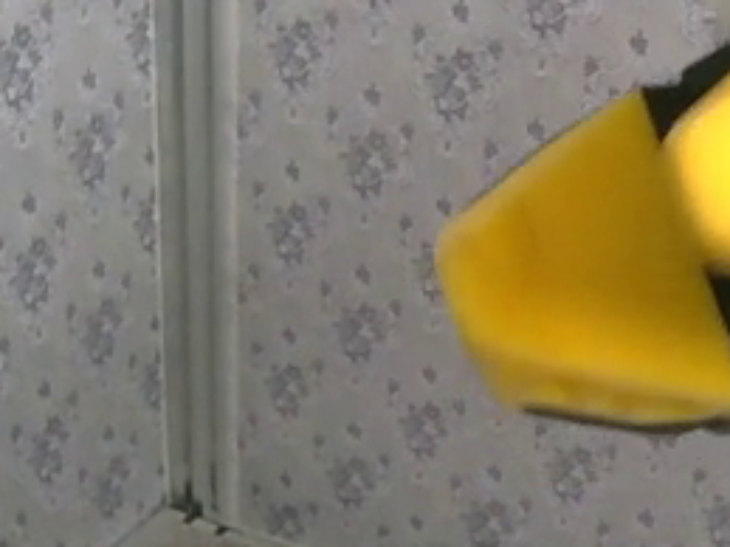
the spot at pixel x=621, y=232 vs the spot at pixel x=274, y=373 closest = the spot at pixel x=621, y=232
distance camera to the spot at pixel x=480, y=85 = 709 millimeters
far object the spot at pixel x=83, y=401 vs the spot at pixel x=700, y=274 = the spot at pixel x=83, y=401
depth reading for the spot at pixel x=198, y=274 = 844 millimeters
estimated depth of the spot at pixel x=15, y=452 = 746 millimeters
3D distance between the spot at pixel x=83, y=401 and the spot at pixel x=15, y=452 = 63 millimeters
